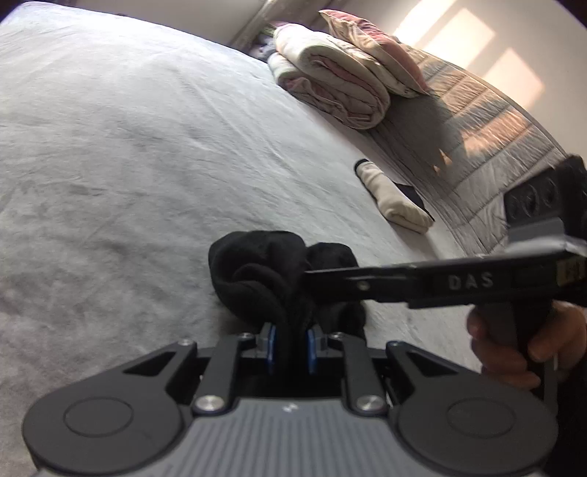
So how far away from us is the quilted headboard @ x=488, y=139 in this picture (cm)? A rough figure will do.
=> Approximately 83 centimeters.
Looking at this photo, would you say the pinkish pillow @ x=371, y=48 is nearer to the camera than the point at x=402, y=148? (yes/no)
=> Yes.
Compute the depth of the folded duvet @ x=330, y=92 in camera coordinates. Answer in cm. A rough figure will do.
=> Approximately 98 centimeters.
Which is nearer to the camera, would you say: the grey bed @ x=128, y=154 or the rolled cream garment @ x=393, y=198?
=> The grey bed.
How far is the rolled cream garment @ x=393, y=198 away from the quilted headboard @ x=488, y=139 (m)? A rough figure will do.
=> Approximately 0.75 meters.
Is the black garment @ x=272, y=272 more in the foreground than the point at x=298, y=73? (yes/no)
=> Yes.
